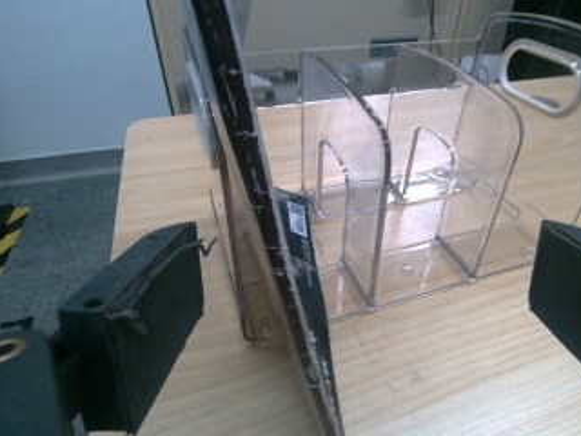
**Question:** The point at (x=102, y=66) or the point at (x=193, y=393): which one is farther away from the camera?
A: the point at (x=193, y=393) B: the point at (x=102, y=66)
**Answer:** B: the point at (x=102, y=66)

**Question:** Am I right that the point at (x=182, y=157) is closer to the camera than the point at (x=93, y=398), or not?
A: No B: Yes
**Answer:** A: No

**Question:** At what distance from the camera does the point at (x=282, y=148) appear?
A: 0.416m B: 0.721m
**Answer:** A: 0.416m

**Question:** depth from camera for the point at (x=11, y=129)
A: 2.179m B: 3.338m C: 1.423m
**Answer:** C: 1.423m

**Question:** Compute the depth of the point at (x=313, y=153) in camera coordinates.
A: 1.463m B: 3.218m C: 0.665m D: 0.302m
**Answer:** D: 0.302m

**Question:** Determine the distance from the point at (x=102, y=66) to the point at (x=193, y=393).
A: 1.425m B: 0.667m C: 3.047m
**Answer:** A: 1.425m

